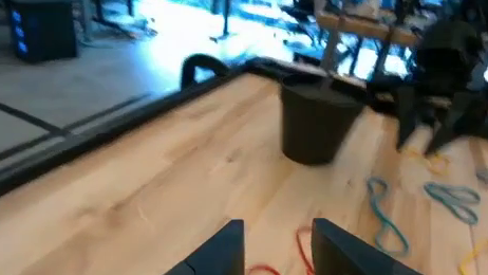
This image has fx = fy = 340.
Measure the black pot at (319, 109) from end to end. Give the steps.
Actual size ≈ 13.0 cm
Edges: (323, 76), (323, 164)
Size in pixels = 164 - 76 = 88 px
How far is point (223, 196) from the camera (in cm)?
38.7
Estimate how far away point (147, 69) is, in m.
3.268
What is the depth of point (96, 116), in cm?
233.8
